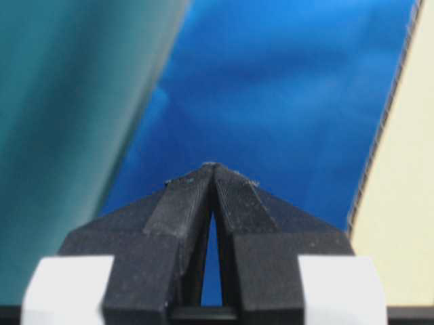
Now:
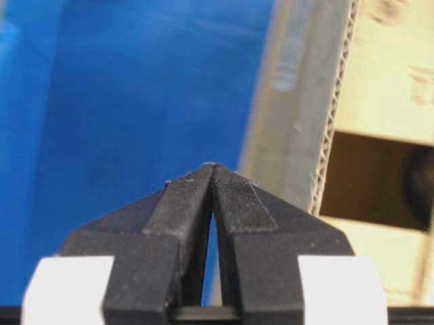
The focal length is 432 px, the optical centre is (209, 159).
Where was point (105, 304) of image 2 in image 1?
on the gripper
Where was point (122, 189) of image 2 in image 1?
hidden
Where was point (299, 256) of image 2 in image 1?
on the gripper
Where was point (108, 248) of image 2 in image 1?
on the gripper
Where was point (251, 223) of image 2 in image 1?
on the gripper
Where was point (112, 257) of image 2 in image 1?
on the gripper
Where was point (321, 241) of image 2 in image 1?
on the gripper
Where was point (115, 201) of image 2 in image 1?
hidden
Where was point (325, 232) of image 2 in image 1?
on the gripper
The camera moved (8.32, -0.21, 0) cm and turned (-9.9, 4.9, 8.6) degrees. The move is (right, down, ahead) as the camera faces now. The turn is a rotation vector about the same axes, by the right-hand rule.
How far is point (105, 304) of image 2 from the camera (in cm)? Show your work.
In image 1: it moves with the camera, so can't triangulate
Depth by eye ~ 6.3 cm
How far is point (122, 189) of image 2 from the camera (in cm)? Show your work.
In image 1: hidden, so can't triangulate
Depth by eye ~ 33.2 cm
